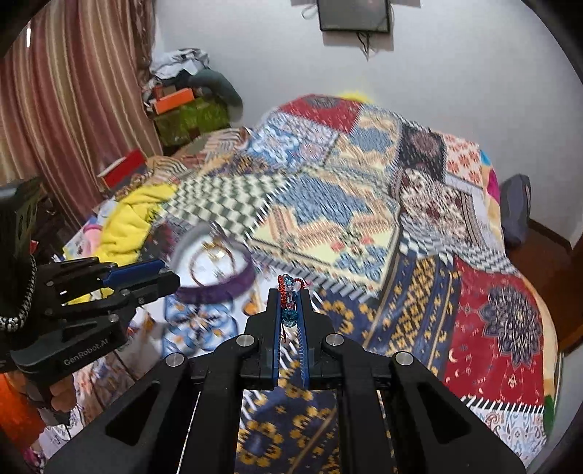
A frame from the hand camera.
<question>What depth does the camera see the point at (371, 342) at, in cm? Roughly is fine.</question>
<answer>19 centimeters from the camera.</answer>
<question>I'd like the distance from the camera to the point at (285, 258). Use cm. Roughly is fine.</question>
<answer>Somewhere near 26 centimeters.</answer>
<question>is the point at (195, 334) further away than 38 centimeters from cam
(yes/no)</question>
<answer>no</answer>
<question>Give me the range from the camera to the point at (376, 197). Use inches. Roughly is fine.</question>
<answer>14 inches.</answer>
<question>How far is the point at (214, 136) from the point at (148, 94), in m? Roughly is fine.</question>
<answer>They're about 1.02 meters apart.</answer>
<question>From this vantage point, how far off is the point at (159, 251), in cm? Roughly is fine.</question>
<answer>Roughly 30 centimeters from the viewpoint.</answer>
